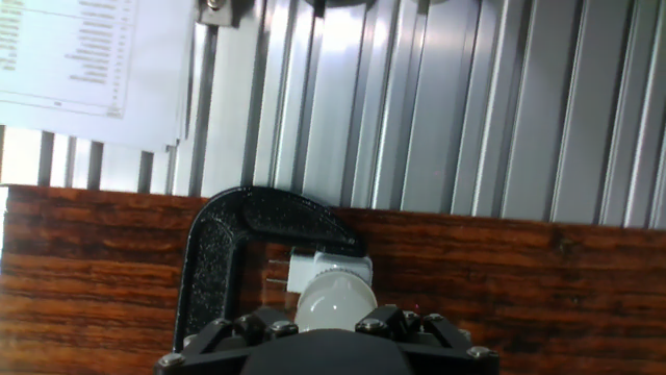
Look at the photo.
depth from camera for point column 127, row 16
(Unit: millimetres)
Answer: 361 millimeters.
the depth at point column 113, row 281? (Unit: millimetres)
Answer: 376 millimeters.
How much distance separates the camera from point column 247, row 31? (Unit: millimetres)
Answer: 365 millimeters.
Please compute the straight-line distance between point column 20, row 86 and point column 157, row 268. (Unit: millimetres)
Answer: 176 millimeters.
